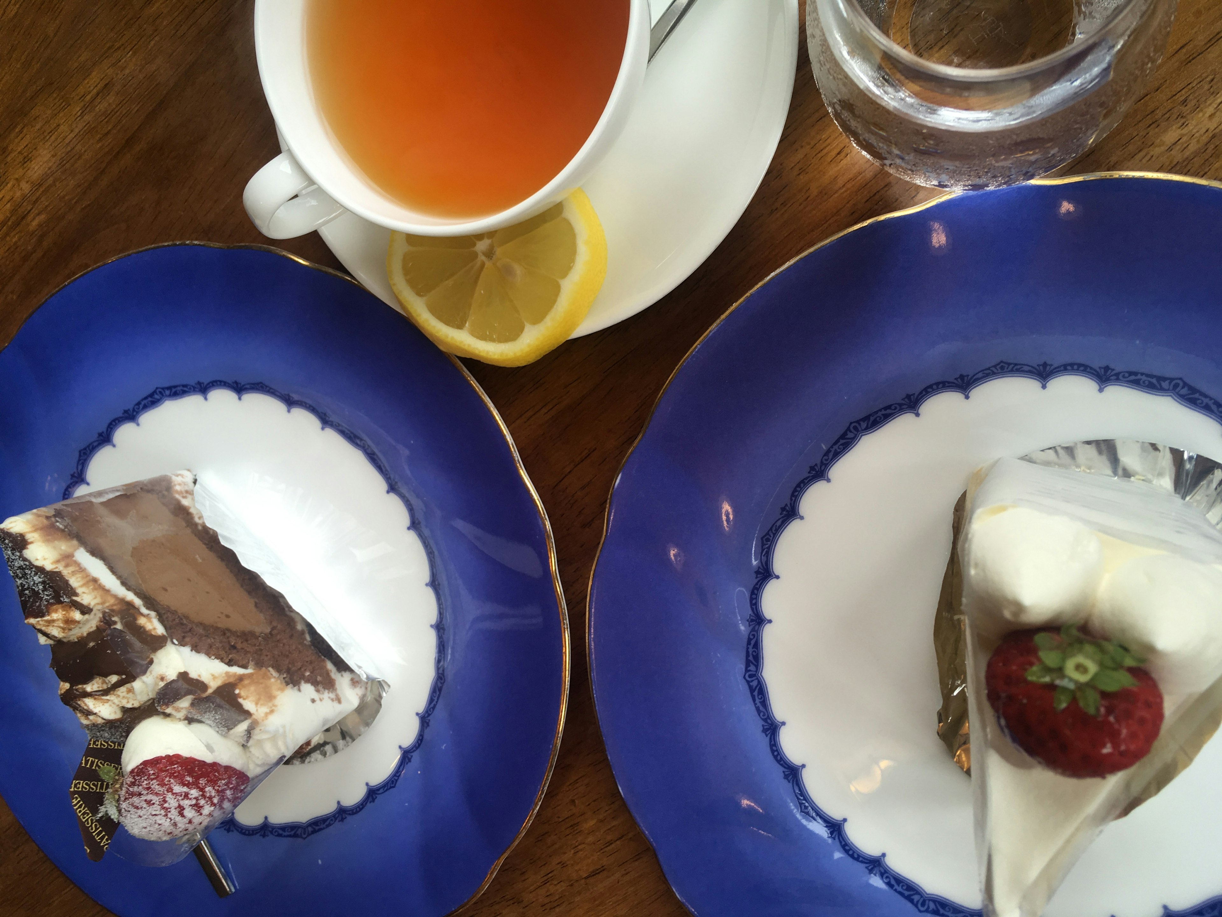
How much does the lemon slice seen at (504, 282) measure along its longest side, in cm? 5.3 cm
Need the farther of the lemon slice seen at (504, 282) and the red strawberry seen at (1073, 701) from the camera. the lemon slice
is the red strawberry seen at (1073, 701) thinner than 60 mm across yep
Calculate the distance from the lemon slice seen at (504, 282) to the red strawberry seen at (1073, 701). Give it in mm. 164 mm
